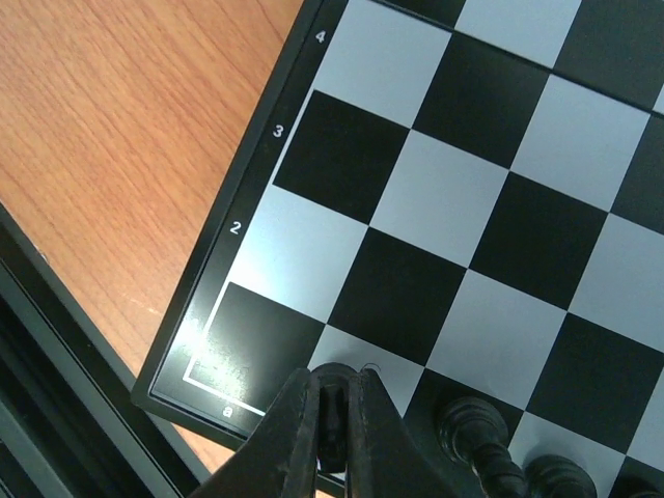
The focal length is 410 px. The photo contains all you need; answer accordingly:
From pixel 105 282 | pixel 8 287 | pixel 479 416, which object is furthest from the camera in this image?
pixel 8 287

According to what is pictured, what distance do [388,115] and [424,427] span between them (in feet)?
0.31

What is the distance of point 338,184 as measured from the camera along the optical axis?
0.12 m

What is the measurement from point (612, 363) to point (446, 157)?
0.254 feet

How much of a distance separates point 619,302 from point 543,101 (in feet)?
0.21

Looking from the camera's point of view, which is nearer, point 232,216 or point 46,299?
point 232,216

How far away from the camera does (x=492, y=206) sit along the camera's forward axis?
120mm

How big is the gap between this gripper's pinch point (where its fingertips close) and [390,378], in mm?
29

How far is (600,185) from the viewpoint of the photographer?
0.12m

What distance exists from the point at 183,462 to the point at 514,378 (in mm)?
129

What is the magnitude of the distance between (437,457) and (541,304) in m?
0.05

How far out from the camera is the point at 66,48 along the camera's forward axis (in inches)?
5.58

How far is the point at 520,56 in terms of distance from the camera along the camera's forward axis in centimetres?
12.1

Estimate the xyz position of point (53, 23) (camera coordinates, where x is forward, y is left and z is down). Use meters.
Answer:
(0.142, 0.099, -0.080)

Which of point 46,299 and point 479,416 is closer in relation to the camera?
point 479,416

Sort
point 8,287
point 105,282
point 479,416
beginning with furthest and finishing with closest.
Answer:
point 8,287 → point 105,282 → point 479,416

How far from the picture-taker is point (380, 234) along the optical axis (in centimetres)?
12.1

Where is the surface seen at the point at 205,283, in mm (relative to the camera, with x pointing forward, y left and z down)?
(122, 38, 11)

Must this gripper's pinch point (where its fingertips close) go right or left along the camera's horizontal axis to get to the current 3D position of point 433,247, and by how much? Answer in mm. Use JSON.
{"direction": "right", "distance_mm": 29}

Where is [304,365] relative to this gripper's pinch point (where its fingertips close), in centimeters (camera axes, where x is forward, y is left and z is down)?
(2.5, 0.9, 0.1)

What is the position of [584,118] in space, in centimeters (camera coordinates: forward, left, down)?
(12.0, -7.5, -3.9)

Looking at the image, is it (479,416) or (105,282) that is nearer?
(479,416)

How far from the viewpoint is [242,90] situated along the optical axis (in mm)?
140

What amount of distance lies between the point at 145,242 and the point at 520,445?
135 mm

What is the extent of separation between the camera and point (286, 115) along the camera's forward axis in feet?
0.40

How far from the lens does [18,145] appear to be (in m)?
0.14

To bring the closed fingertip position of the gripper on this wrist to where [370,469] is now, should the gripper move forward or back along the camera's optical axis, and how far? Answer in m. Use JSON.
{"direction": "back", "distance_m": 0.041}
